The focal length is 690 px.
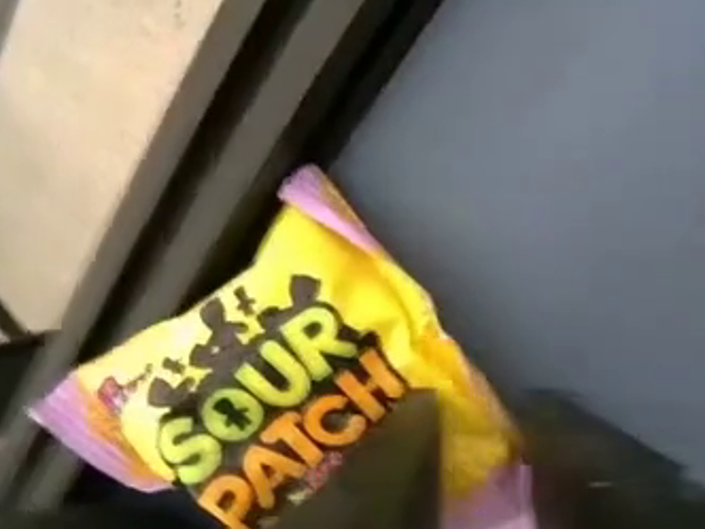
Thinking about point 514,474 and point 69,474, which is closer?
point 514,474

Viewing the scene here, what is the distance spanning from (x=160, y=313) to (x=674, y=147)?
75 mm

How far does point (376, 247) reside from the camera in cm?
9.4

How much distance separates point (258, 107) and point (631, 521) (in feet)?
0.22

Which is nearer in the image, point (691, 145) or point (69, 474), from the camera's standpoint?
point (691, 145)

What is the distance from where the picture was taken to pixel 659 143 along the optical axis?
0.09m

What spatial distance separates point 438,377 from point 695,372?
1.36 inches

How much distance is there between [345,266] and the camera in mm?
95

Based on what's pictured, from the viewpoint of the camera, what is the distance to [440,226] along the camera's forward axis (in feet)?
0.34

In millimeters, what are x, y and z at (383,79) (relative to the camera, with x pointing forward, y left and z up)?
(98, -5, 26)

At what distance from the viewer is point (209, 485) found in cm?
10.3

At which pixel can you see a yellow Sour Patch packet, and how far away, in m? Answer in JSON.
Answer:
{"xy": [296, 411], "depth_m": 0.098}

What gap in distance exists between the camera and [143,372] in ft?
0.34

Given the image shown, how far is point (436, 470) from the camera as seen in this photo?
3.61 inches

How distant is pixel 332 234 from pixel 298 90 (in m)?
0.02

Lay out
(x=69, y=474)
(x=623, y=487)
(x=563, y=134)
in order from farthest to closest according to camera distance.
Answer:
(x=69, y=474) > (x=563, y=134) > (x=623, y=487)

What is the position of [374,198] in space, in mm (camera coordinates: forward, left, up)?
(109, -4, 10)

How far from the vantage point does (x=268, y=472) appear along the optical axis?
102 mm
